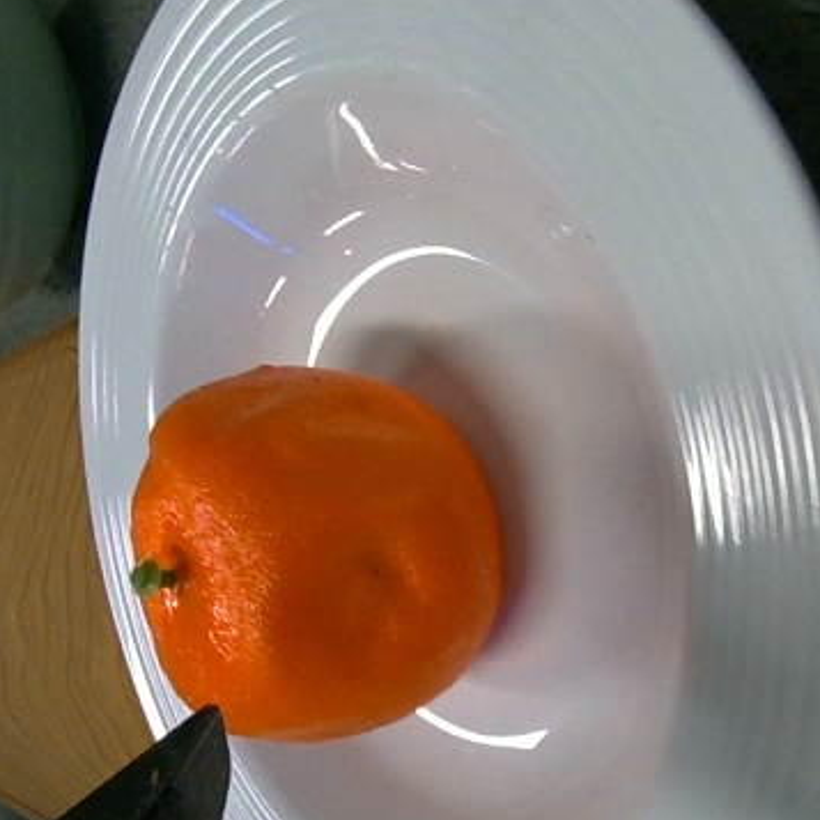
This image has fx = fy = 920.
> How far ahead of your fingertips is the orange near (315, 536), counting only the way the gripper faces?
5.1 centimetres
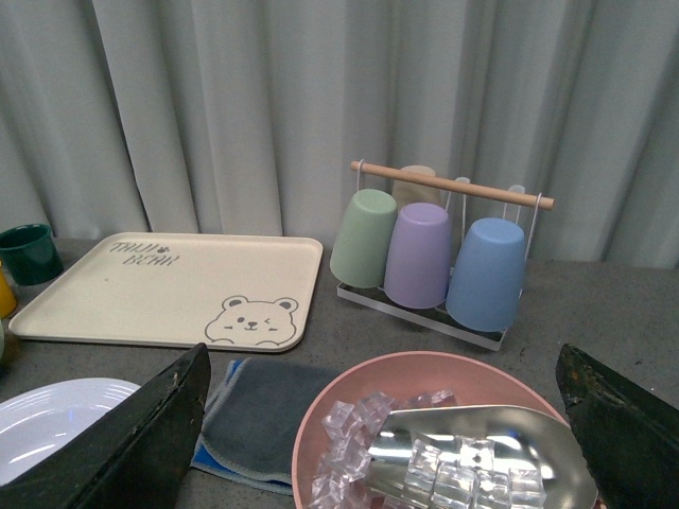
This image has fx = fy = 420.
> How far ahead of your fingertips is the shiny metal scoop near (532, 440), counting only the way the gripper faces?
10.9 centimetres
